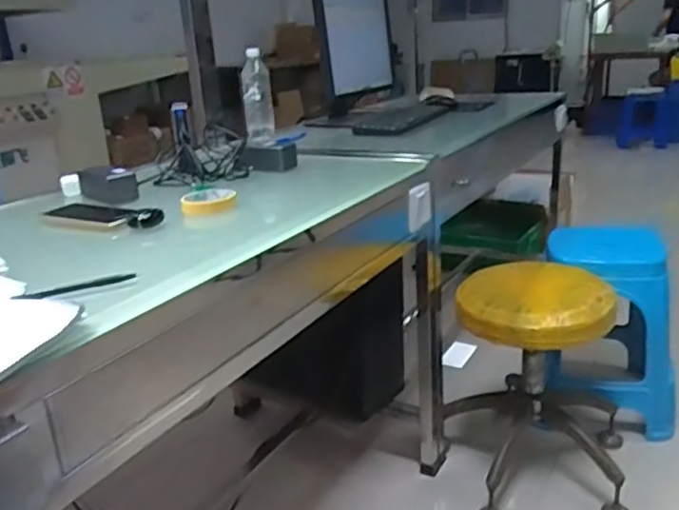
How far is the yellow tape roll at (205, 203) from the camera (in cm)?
96.9
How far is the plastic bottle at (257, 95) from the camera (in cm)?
151.2
